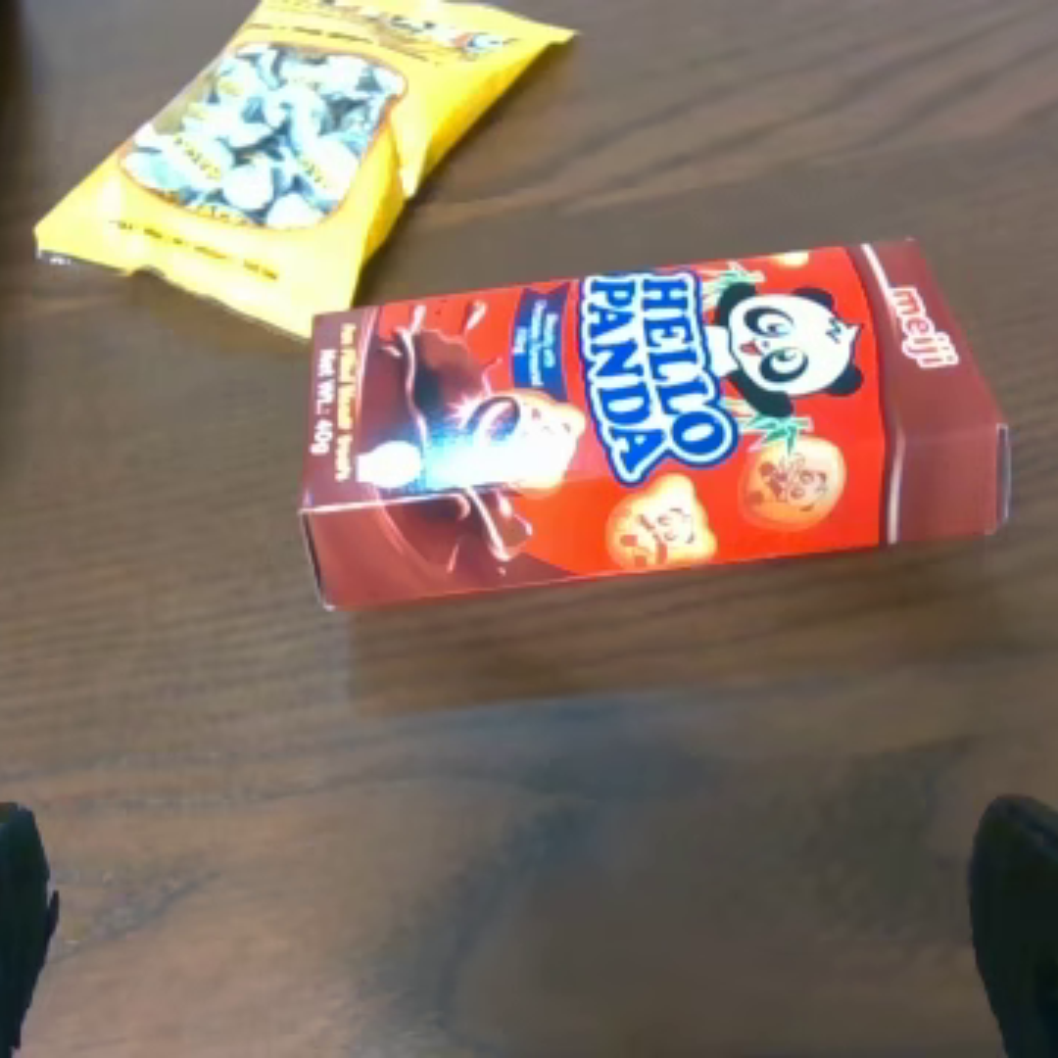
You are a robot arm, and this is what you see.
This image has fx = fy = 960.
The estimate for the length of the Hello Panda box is 0.138 m.
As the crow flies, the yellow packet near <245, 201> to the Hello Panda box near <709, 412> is 0.163 m.
